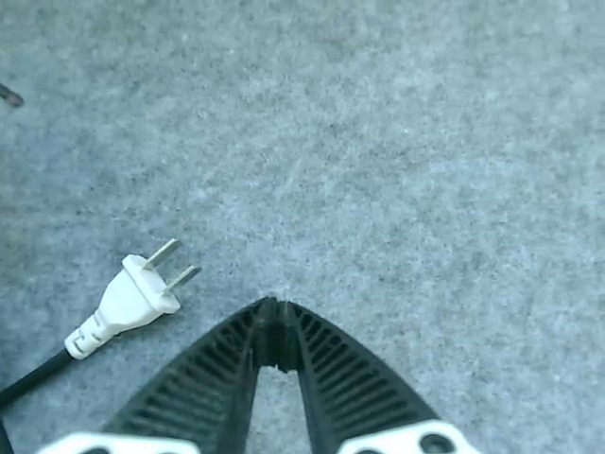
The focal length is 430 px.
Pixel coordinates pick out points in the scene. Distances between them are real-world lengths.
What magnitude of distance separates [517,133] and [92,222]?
16.6 cm

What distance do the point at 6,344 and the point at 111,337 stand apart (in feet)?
0.13

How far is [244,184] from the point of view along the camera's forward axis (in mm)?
162

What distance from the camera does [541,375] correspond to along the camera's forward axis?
152mm

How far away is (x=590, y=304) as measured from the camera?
15.6 cm

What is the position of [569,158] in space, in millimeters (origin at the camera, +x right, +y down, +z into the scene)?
(99, -27, 165)

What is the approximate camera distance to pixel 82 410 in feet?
0.49

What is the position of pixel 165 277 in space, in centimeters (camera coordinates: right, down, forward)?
(-5.4, 1.8, 15.7)

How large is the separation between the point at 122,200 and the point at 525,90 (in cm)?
16.2

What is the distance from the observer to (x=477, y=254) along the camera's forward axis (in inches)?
6.23

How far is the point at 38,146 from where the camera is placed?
0.17 meters

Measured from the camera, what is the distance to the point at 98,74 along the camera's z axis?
0.559 ft

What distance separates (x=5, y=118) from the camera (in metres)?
0.17

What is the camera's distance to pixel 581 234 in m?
0.16

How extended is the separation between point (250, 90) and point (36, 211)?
94 mm

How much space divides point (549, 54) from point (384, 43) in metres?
0.07

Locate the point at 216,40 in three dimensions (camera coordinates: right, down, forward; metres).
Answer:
(-0.039, -0.076, 0.173)

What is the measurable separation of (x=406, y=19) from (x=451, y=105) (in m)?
0.04
